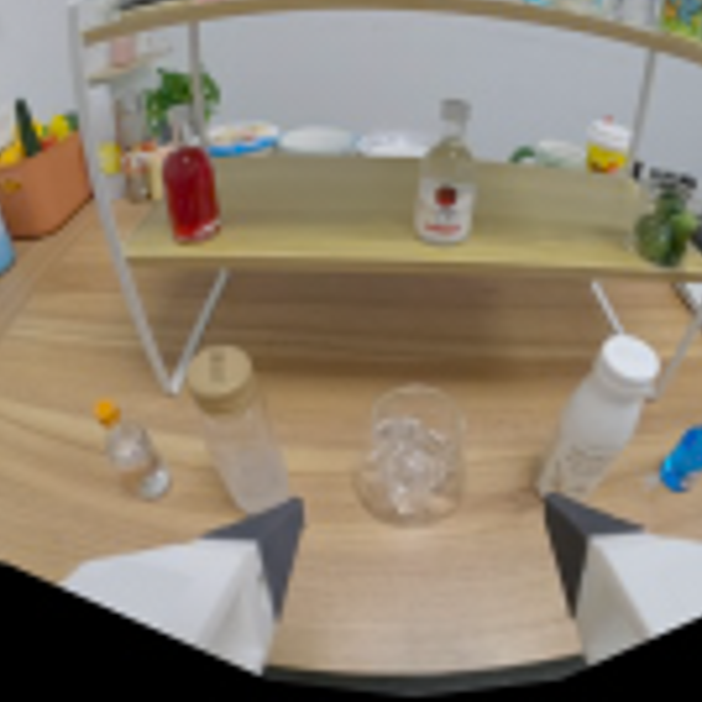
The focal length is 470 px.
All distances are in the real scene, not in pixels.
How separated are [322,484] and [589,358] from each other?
30.4 centimetres

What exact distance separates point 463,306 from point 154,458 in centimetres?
36.4

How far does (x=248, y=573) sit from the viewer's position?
96 millimetres

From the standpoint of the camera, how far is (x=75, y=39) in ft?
0.626

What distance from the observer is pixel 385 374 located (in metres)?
0.440

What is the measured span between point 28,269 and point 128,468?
50.2cm

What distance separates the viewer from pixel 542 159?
2.169 feet

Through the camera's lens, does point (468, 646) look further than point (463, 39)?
No

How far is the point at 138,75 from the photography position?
1408 mm

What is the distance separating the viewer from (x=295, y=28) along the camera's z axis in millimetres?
1636

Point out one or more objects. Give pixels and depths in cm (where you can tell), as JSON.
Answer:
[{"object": "clear faceted glass", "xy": [411, 458]}, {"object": "wooden table", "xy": [39, 442], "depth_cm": 37.2}, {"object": "small yellow-capped bottle", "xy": [128, 453], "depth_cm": 30.4}, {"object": "red-liquid bottle", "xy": [191, 185], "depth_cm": 28.9}, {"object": "wooden lid", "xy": [222, 374], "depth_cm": 24.6}, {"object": "two-level wooden shelf", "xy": [353, 233], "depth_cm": 32.4}]

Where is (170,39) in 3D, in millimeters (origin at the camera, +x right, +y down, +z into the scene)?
(-857, -1306, 1545)

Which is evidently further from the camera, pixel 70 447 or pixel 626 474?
pixel 70 447

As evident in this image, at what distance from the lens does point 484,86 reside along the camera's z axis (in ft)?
5.768

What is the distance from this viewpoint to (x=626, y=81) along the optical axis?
161.4cm

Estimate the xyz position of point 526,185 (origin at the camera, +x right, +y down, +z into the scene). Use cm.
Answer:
(16.4, -15.4, 38.9)

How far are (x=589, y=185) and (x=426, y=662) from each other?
1.474 feet

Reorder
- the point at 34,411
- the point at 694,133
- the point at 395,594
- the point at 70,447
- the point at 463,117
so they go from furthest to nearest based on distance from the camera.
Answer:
1. the point at 694,133
2. the point at 34,411
3. the point at 70,447
4. the point at 395,594
5. the point at 463,117
